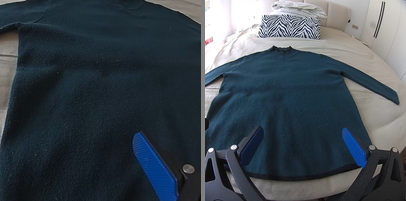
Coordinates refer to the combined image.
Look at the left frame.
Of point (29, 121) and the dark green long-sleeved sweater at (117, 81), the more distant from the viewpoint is the dark green long-sleeved sweater at (117, 81).
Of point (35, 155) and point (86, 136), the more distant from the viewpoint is point (86, 136).
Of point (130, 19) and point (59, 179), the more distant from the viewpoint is point (130, 19).
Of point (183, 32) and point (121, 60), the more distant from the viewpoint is point (183, 32).
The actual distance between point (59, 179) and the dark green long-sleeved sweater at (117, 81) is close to 172 mm.
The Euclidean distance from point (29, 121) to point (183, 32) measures 456 mm.
